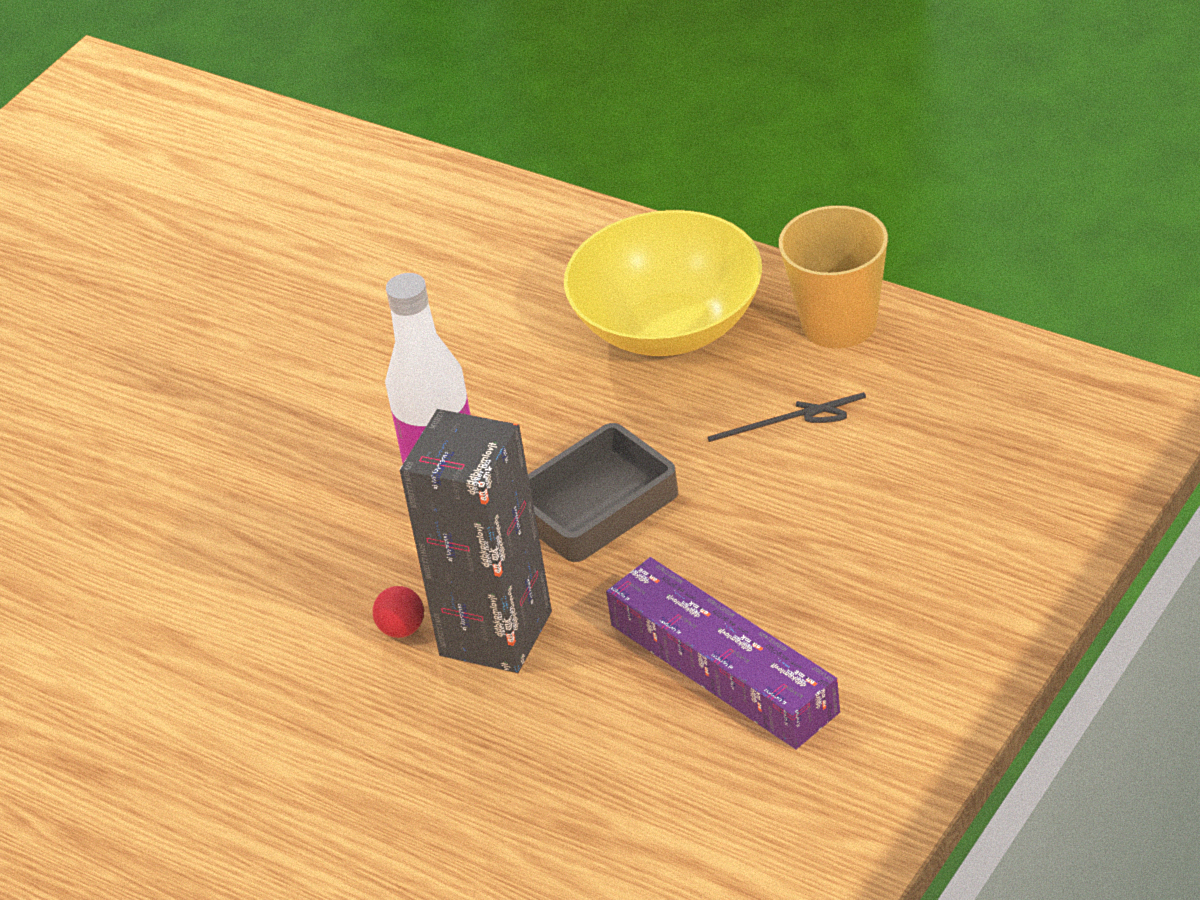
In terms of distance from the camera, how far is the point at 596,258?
261.7 cm

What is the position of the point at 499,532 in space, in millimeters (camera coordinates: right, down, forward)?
(-73, 60, 2240)

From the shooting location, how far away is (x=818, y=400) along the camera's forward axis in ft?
8.25

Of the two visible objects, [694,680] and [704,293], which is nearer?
[694,680]

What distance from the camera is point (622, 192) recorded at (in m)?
3.79

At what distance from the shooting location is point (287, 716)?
91.44 inches

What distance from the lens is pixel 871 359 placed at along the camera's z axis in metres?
2.54

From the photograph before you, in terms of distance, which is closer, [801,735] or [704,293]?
[801,735]

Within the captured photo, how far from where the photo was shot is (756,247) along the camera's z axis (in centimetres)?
257.9

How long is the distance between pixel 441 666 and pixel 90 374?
491 millimetres

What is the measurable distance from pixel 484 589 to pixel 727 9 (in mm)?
1918

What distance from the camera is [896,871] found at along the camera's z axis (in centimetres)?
215.0

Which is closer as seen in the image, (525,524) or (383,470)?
(525,524)

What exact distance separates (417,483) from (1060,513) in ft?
1.70

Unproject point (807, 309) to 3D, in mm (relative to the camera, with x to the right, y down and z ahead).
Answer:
(171, -115, 2534)

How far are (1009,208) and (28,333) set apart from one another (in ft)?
4.64

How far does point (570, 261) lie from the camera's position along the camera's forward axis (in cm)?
259.3
